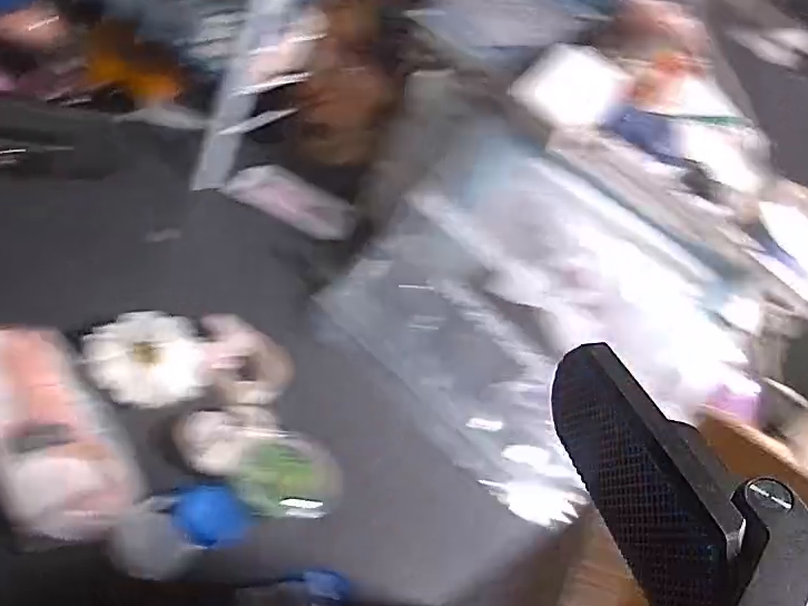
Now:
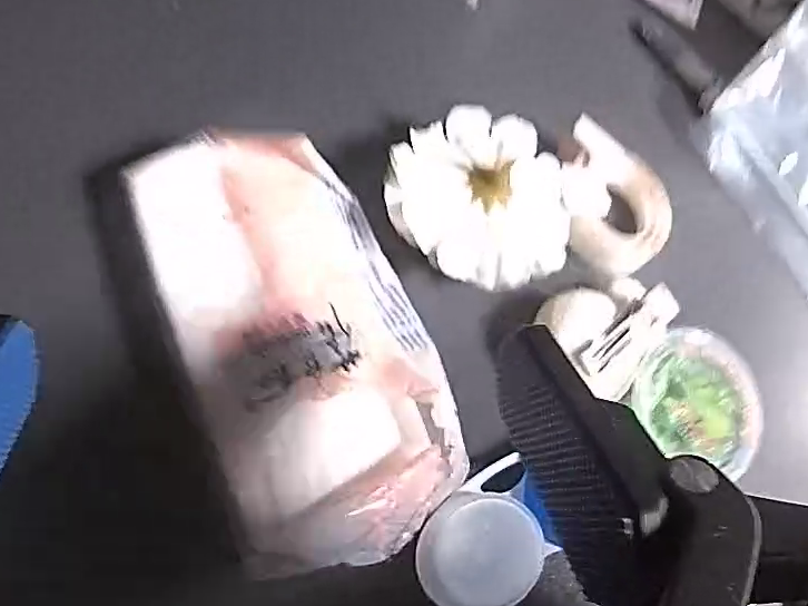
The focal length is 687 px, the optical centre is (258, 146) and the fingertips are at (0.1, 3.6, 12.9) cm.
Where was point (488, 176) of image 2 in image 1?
[147, 350]
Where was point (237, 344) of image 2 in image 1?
[8, 433]
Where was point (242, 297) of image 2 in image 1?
[10, 410]
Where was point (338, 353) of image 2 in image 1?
[64, 438]
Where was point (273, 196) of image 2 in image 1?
[25, 359]
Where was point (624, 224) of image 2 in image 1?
[246, 374]
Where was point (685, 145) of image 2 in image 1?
[302, 324]
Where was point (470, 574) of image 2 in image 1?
[140, 554]
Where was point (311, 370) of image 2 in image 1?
[49, 445]
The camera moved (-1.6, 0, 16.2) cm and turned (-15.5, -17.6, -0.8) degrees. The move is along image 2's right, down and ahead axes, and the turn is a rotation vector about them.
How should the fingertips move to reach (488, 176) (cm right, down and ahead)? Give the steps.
In image 1: (147, 350)
Lens distortion: too large to triangulate
Depth ~ 18.5 cm
Right of the camera ~ 6.4 cm
Down from the camera ~ 0.9 cm
From the fingertips = (right, down, depth) - fingertips = (6.4, 0.9, 18.5) - (0.1, 3.6, 12.9) = (6.3, -2.7, 5.6) cm
Would closing now pinch that exact spot? no
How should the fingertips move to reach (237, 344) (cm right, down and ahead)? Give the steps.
In image 1: (8, 433)
Lens distortion: too large to triangulate
Depth ~ 15.6 cm
Right of the camera = (x - centre x) * depth / focal length = (237 - 258) * 15.6 / 687 = -0.5 cm
Down from the camera = (y - centre y) * depth / focal length = (344 - 146) * 15.6 / 687 = 4.5 cm
From the fingertips = (right, down, depth) - fingertips = (-0.5, 4.5, 15.6) - (0.1, 3.6, 12.9) = (-0.6, 0.9, 2.7) cm
Would closing now pinch that exact spot? no
